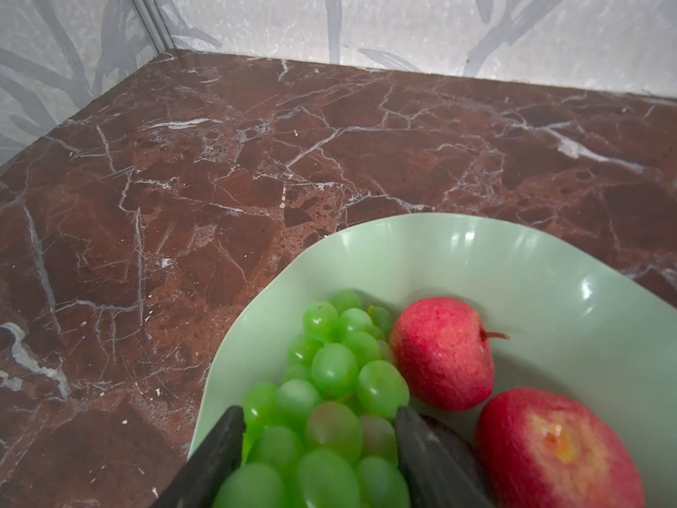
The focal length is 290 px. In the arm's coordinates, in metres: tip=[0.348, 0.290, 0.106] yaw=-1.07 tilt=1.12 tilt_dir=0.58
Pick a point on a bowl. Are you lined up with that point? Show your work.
Bowl: at (601, 344)
Spot straight below the gripper: (312, 419)
Gap right in the image: about 0.136 m
Gap up in the image: about 0.035 m
Image right, in the arm's axes = (cos(yaw), sin(yaw)) = (cos(-1.07), sin(-1.07)) = (0.480, -0.877)
Image up, in the arm's axes = (-sin(yaw), cos(yaw)) = (0.877, 0.480)
Move = gap right * image right + gap up * image up = 0.136 * (0.480, -0.877) + 0.035 * (0.877, 0.480) = (0.096, -0.102) m
Goal = tip + move = (0.348, 0.290) + (0.096, -0.102) = (0.444, 0.188) m
Length of the move = sqrt(0.096^2 + (-0.102)^2) = 0.140 m
Lined up (within 0.02 m)? 0.140 >= 0.02, so no
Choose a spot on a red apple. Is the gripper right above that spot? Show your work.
Red apple: at (556, 459)
Spot straight below the gripper: (312, 419)
Gap right in the image: about 0.089 m
Gap up in the image: about -0.010 m
Image right, in the arm's axes = (cos(yaw), sin(yaw)) = (cos(-1.07), sin(-1.07)) = (0.480, -0.877)
Image up, in the arm's axes = (-sin(yaw), cos(yaw)) = (0.877, 0.480)
Move = gap right * image right + gap up * image up = 0.089 * (0.480, -0.877) + (-0.010) * (0.877, 0.480) = (0.034, -0.083) m
Goal = tip + move = (0.348, 0.290) + (0.034, -0.083) = (0.382, 0.207) m
Length of the move = sqrt(0.034^2 + (-0.083)^2) = 0.090 m
Lined up (within 0.02 m)? 0.090 >= 0.02, so no
